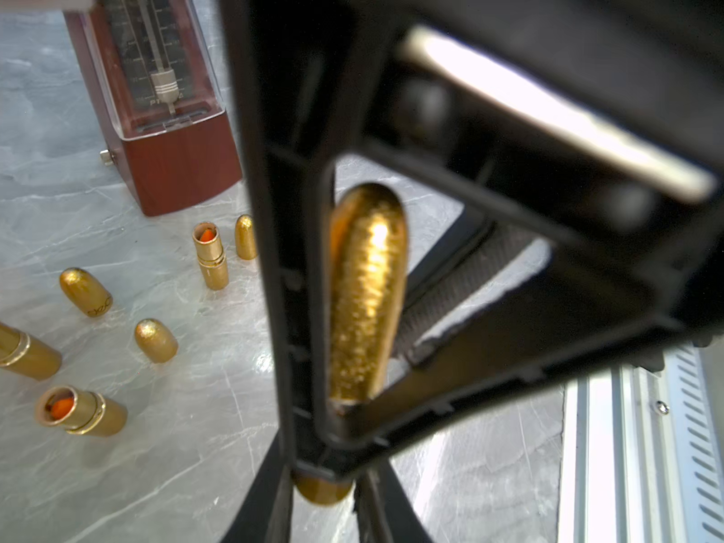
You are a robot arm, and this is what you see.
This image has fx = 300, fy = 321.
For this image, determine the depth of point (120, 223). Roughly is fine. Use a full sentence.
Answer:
Seen from the camera, point (120, 223) lies at a depth of 227 millimetres.
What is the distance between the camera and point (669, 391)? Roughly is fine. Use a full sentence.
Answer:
The depth of point (669, 391) is 305 millimetres.
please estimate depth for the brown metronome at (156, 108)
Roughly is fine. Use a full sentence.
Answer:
The brown metronome at (156, 108) lies at roughly 194 millimetres from the camera.
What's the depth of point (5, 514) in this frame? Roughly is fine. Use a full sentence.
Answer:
The estimated depth of point (5, 514) from the camera is 139 millimetres.
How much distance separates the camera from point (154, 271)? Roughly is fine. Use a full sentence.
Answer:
The camera is separated from point (154, 271) by 219 millimetres.
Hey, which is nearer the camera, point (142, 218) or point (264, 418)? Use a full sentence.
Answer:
Of point (142, 218) and point (264, 418), the one in front from the camera's view is point (264, 418).
